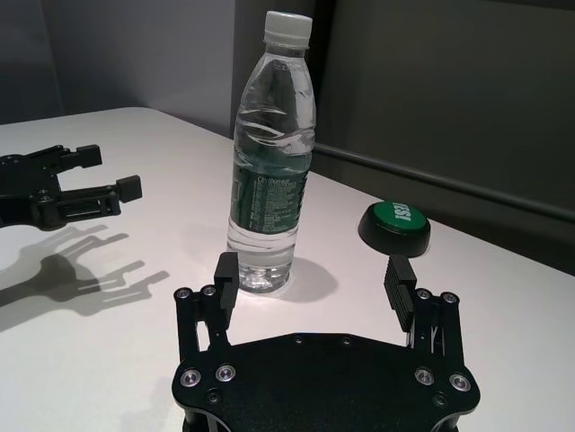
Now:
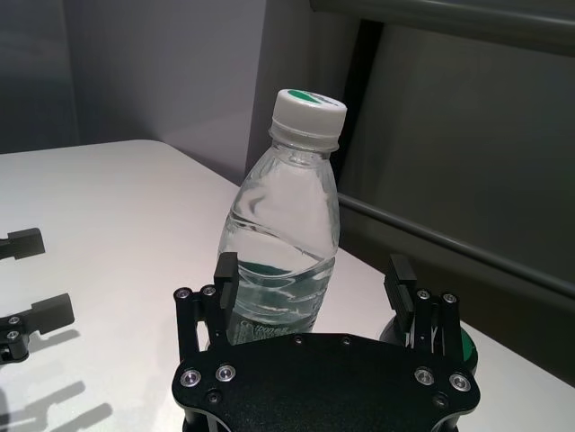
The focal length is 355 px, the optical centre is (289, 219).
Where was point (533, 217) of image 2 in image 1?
[481, 144]
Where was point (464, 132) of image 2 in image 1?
[418, 75]
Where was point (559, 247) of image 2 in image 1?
[504, 168]
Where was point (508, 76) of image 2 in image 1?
[449, 20]
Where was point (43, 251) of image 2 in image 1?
[100, 162]
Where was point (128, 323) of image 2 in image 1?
[161, 229]
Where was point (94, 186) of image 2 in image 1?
[102, 145]
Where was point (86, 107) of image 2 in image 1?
[71, 85]
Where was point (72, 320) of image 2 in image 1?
[137, 198]
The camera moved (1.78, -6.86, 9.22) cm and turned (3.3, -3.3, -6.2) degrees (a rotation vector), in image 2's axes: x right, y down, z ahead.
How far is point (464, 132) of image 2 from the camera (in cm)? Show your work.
Same point in image 1: (418, 75)
Lens distortion: small
Without the rotation = (418, 75) rotated by (-3.3, 3.3, 6.2) degrees = (453, 111)
Parallax in y = 111 - 132 = -21 px
Pixels from centre = 111 - 219 = -108 px
Depth = (focal length · move down - pixels from centre · move ahead) / parallax = (355 · (-6.86) - (-108) · 9.22) / (-21) = (-2435.3 - (-995.76)) / (-21) = -1439.54 / (-21) = 68.5 cm
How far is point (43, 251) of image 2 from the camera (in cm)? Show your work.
Same point in image 1: (100, 162)
Lens distortion: small
Without the rotation = (100, 162) rotated by (-3.3, 3.3, 6.2) degrees = (133, 166)
Parallax in x = 133 - 43 = 90 px
Pixels from centre = 133 - 289 = -156 px
Depth = (focal length · move right - pixels from centre · move ahead) / parallax = (355 · 1.78 - (-156) · 9.22) / 90 = (631.9 - (-1438.32)) / 90 = 2070.22 / 90 = 23.0 cm
